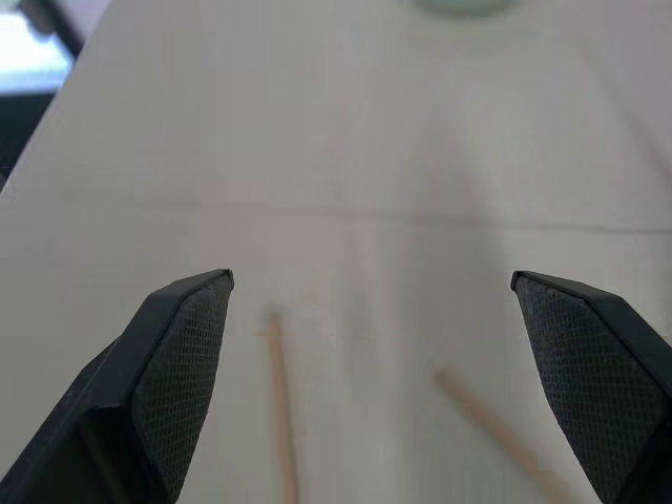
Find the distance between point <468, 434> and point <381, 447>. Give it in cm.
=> Approximately 4.8 cm.
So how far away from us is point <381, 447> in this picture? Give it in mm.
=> I'd estimate 225 mm.
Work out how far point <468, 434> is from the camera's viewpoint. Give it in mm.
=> Close to 223 mm.
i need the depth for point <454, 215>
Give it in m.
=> Point <454, 215> sits about 0.304 m away.
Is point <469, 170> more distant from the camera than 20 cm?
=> Yes
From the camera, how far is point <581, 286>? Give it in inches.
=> About 3.3 in.
